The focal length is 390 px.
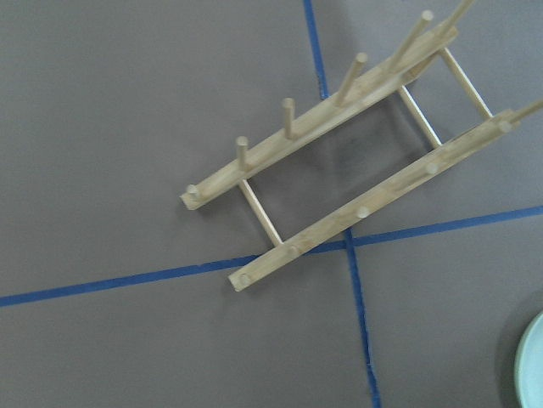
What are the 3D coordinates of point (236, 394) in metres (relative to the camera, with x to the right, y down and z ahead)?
(-0.037, 0.196, 0.409)

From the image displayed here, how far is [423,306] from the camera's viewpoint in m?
0.436

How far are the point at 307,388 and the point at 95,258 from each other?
10.33 inches

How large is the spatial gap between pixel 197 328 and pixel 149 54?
31.1 centimetres

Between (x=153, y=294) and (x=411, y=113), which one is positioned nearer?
(x=153, y=294)

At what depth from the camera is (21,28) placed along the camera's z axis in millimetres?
446

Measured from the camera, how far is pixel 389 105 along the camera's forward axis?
462mm

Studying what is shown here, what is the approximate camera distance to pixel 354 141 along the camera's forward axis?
453 millimetres

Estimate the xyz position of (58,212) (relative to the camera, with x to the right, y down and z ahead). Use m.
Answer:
(-0.227, 0.008, 0.419)

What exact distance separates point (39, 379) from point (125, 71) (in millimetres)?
338

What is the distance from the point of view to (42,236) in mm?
415

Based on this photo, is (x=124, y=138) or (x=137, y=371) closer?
(x=137, y=371)

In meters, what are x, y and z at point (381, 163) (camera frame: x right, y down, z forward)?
(0.126, -0.048, 0.452)

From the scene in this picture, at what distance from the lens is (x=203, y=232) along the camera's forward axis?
428 millimetres

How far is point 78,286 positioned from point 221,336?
0.521 feet

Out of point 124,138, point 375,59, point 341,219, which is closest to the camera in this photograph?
point 341,219

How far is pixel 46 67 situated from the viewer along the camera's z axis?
441 mm

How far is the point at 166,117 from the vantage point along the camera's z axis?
0.444 meters

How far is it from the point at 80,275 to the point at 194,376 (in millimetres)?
159

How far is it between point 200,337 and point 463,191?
339 mm

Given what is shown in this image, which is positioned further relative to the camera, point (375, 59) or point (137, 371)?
point (375, 59)

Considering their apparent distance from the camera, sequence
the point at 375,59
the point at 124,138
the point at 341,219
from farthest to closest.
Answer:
1. the point at 375,59
2. the point at 124,138
3. the point at 341,219

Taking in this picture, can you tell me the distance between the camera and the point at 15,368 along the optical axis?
39.6 cm
